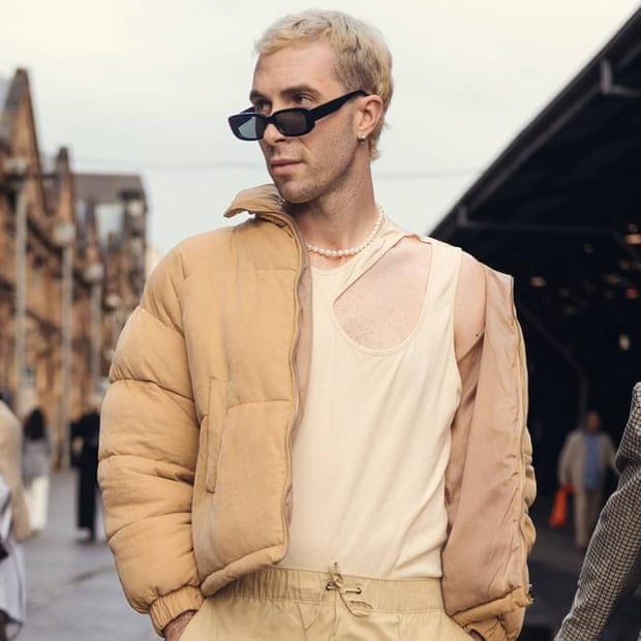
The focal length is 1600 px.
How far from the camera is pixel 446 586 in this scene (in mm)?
3334

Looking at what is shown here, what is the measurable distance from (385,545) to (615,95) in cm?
1037

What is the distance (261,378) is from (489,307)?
0.55 m

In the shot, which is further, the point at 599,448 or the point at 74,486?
the point at 74,486

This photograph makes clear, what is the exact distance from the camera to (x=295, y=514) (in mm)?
3291

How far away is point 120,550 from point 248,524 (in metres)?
0.33

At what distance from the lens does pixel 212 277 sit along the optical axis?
11.3 ft

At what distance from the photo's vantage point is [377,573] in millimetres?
3281

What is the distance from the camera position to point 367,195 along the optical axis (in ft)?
11.8

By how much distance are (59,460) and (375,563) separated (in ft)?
172

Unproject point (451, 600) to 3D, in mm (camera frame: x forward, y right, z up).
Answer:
(3328, 271, -580)

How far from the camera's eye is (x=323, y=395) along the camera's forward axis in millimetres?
3320

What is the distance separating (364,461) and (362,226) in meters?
0.57

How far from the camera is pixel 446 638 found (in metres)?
3.31

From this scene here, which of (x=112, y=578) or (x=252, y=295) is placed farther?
(x=112, y=578)

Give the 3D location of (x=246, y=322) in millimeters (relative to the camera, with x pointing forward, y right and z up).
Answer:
(3359, -155, -3)

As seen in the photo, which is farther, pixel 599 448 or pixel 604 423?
pixel 604 423

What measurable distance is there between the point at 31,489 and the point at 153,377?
18856 millimetres

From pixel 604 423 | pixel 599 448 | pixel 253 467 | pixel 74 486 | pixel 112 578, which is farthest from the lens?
pixel 74 486

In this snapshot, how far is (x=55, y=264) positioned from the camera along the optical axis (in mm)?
54750

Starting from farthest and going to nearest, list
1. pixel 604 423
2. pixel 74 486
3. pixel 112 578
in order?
pixel 74 486, pixel 604 423, pixel 112 578

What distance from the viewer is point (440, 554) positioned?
11.1 ft

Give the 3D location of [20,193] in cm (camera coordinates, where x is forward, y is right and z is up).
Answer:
(3553, -665, 280)
